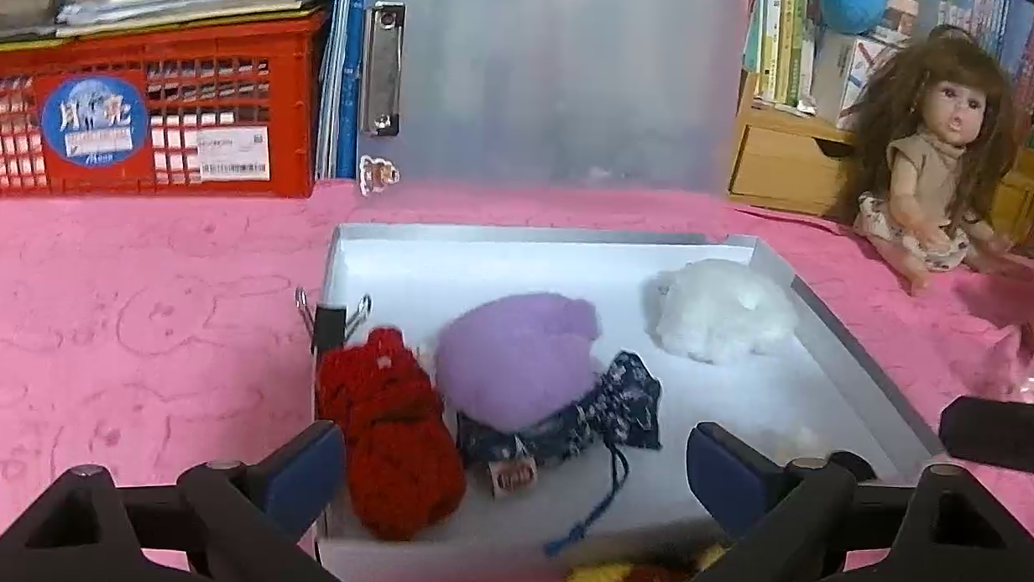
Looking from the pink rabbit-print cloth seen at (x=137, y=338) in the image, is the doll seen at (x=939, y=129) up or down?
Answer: up
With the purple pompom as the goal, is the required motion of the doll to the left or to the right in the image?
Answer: left
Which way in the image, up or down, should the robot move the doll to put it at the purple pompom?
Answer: down
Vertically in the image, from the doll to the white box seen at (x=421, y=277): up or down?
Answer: down
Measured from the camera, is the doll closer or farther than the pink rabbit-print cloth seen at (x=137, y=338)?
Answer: farther
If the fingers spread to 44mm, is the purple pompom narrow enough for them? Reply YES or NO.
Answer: NO
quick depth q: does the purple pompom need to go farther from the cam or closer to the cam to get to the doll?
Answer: farther
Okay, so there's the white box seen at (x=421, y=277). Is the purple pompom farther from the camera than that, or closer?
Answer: closer
